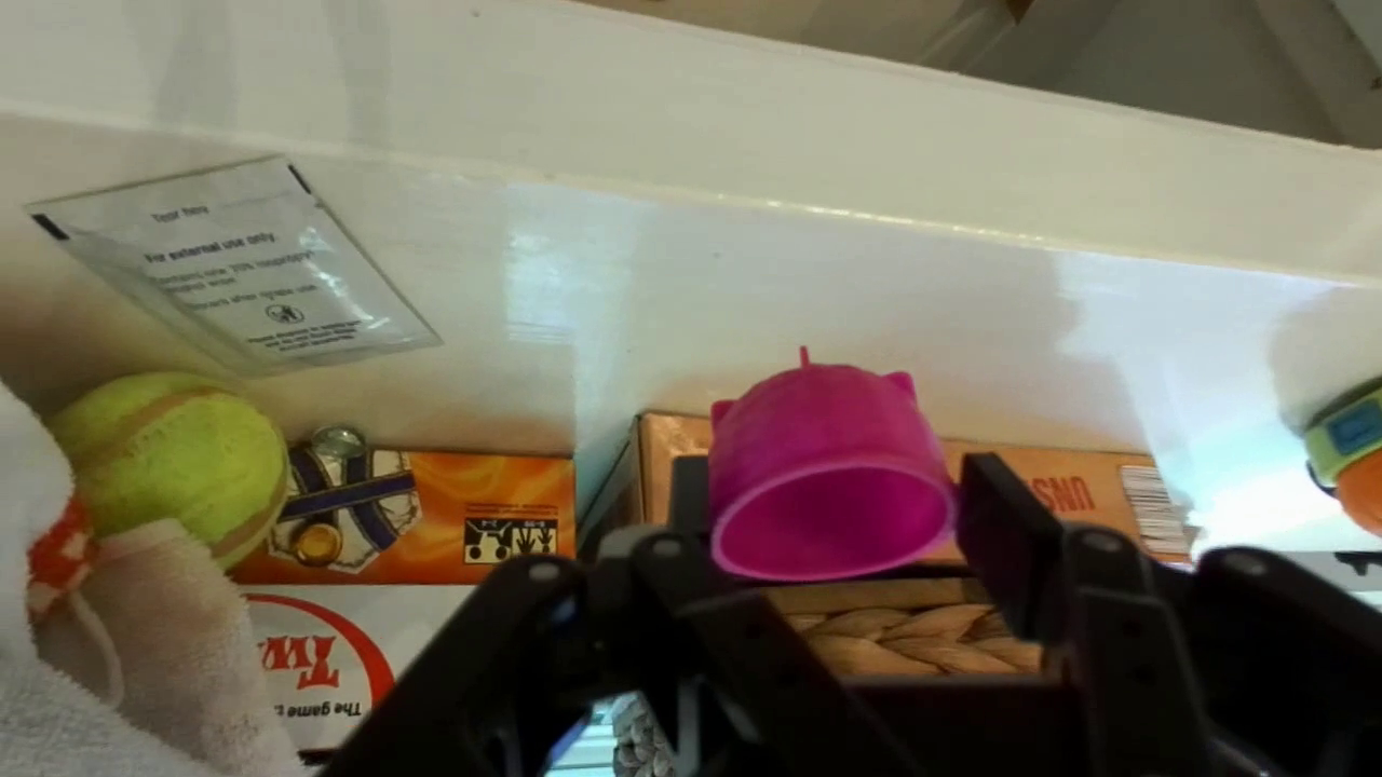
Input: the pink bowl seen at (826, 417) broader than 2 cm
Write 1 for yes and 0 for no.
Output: 1
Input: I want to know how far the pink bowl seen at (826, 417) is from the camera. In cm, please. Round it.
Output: roughly 16 cm
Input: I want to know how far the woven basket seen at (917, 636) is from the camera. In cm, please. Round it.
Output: roughly 28 cm
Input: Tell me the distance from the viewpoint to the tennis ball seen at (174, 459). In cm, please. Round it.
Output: roughly 22 cm
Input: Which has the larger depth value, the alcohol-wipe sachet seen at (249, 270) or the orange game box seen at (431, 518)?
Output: the orange game box
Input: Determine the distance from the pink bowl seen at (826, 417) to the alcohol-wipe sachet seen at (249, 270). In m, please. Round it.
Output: roughly 0.15 m
